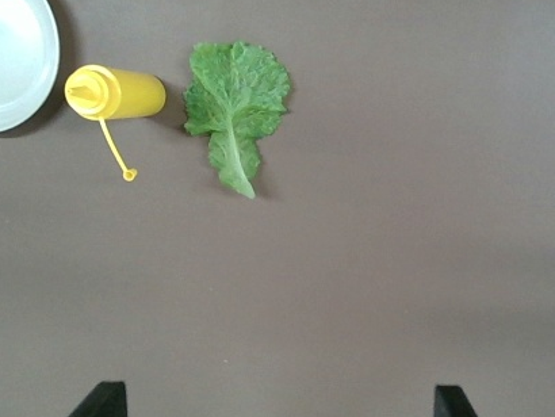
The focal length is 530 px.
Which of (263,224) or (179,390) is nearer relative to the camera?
(263,224)

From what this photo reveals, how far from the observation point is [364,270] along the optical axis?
622 mm

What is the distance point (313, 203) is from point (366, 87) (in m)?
0.146

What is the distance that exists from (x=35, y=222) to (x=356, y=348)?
0.420 meters

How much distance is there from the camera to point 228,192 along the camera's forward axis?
62.2 centimetres

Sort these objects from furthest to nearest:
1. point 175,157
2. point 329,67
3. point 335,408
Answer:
point 335,408 > point 175,157 > point 329,67

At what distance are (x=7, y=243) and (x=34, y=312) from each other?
0.093 m

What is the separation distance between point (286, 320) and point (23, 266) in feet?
1.084

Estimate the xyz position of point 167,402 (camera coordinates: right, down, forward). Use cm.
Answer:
(-14.1, 25.1, 68.8)

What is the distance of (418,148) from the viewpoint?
58.6cm

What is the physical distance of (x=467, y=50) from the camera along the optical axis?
1.830 ft

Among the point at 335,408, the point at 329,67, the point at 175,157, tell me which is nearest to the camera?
the point at 329,67

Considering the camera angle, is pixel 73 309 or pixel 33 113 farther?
pixel 73 309

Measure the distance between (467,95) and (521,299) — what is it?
254 millimetres

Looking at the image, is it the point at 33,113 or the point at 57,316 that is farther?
the point at 57,316

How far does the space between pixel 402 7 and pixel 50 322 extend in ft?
1.864

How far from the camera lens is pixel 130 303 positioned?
0.664 metres

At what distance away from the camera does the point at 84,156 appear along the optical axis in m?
0.632

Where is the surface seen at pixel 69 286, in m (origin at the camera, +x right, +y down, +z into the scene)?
(-0.255, 0.096, 0.668)

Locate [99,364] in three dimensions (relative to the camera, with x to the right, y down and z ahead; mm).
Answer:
(-226, 199, 687)

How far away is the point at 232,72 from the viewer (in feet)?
1.901

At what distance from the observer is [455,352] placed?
0.631 meters

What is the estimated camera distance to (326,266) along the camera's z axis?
62.6 centimetres
